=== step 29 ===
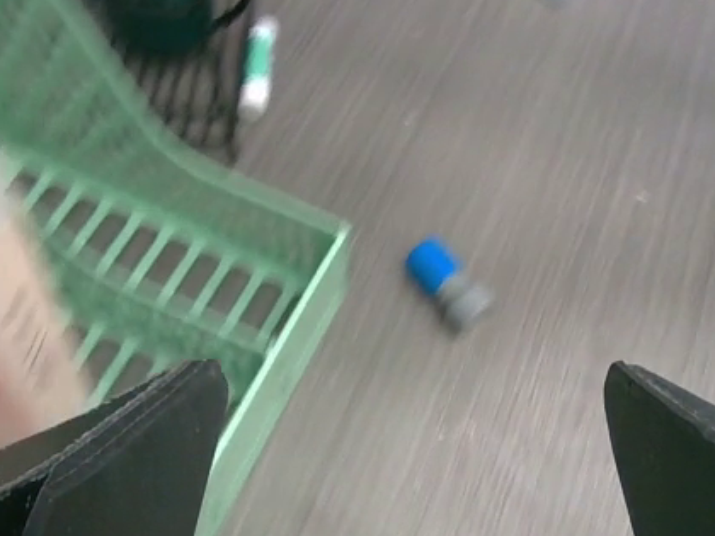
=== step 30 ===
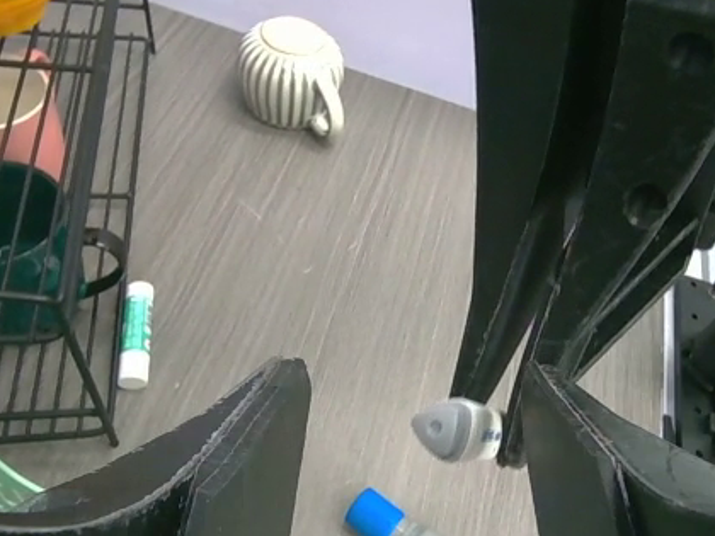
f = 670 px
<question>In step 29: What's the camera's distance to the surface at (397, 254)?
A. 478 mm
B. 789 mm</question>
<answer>A. 478 mm</answer>
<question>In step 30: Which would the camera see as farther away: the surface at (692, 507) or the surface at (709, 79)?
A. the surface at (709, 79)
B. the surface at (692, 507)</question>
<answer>A. the surface at (709, 79)</answer>
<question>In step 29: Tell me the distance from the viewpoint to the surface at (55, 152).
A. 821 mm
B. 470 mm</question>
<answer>B. 470 mm</answer>
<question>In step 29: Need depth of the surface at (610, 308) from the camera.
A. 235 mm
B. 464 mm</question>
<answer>B. 464 mm</answer>
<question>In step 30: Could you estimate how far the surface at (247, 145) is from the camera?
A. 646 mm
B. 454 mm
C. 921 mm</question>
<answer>A. 646 mm</answer>
